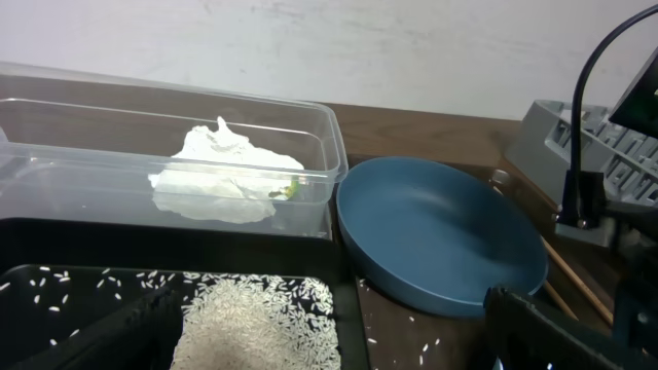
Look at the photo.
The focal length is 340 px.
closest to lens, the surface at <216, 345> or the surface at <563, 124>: the surface at <216, 345>
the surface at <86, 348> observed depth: 6.2 centimeters
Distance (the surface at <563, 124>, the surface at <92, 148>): 60.2 centimeters
